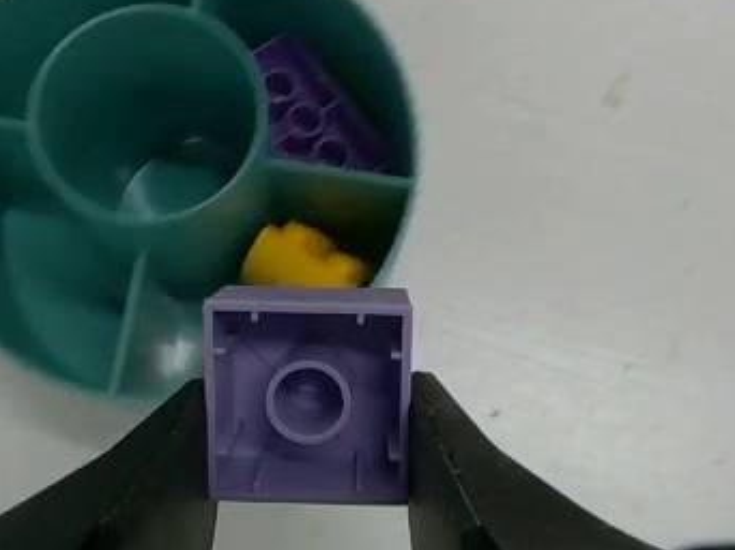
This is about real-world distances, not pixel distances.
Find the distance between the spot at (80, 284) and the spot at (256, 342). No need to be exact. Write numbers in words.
nineteen centimetres

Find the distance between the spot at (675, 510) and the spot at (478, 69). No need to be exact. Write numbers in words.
nineteen centimetres

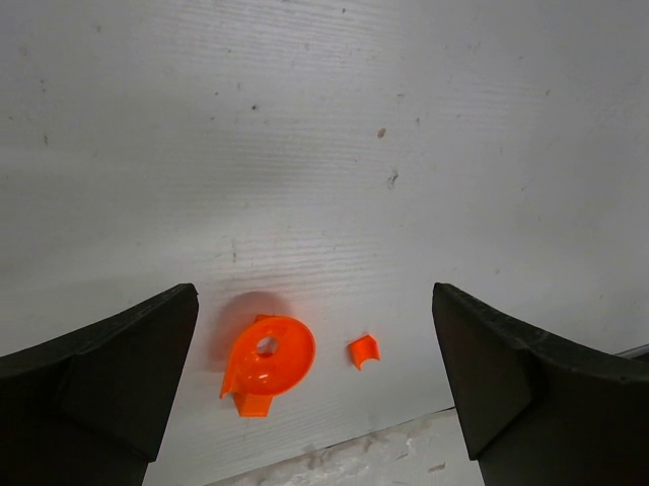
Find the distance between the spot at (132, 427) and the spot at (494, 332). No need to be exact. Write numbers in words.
ten centimetres

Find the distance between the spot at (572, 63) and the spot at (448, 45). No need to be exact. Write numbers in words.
eleven centimetres

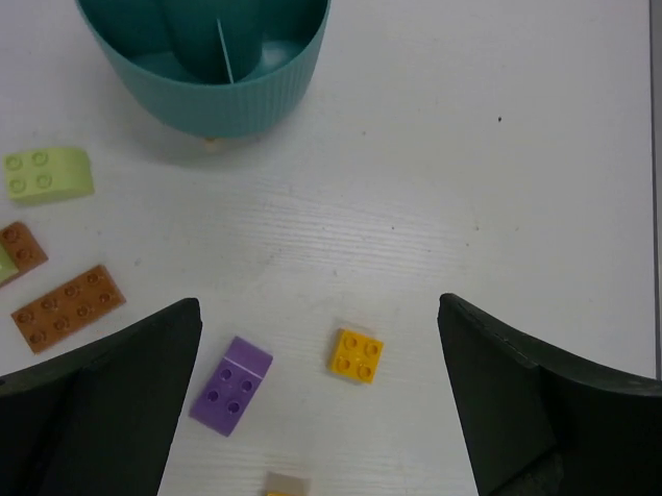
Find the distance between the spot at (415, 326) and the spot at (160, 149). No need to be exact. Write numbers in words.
twenty-four centimetres

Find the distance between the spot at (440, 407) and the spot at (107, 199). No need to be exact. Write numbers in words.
thirty centimetres

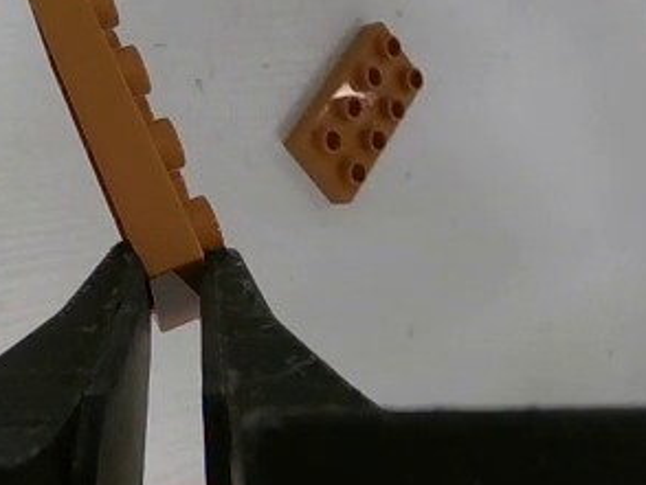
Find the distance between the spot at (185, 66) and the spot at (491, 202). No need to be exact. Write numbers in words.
sixteen centimetres

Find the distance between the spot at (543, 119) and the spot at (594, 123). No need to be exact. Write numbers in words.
four centimetres

